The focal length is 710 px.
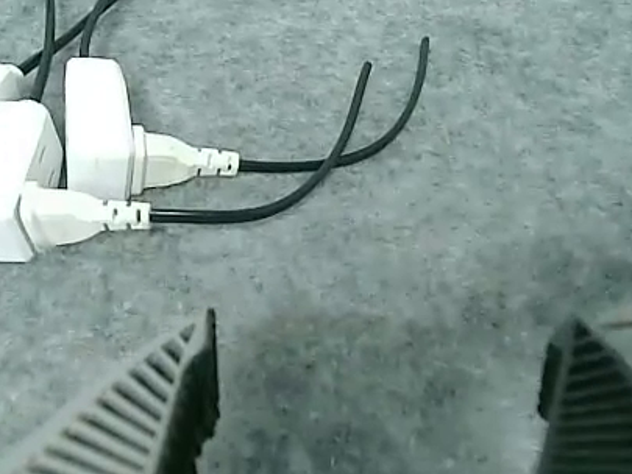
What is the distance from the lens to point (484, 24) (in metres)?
0.233

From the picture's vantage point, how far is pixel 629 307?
0.671ft

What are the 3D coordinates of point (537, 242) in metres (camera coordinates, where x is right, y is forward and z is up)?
(0.063, 0.207, -0.001)

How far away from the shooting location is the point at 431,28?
0.229 meters

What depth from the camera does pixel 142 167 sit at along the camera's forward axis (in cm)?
19.1

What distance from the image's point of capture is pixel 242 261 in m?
0.190

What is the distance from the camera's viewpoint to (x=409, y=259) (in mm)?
198

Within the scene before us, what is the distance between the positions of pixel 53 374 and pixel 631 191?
0.172 m

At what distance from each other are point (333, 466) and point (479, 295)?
0.202 ft

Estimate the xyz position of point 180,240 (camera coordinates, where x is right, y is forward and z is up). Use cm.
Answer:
(-3.7, 19.0, -0.1)

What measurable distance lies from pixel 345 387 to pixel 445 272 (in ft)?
0.143

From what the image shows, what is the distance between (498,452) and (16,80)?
165 mm

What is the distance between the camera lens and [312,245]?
0.195 metres

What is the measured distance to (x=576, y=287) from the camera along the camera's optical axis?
20.4cm

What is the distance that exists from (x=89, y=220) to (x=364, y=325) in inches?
3.03

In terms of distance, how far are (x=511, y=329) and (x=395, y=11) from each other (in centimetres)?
10.7

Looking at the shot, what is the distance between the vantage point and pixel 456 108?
22.0 cm

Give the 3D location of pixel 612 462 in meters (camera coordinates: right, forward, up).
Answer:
(0.036, 0.090, -0.027)
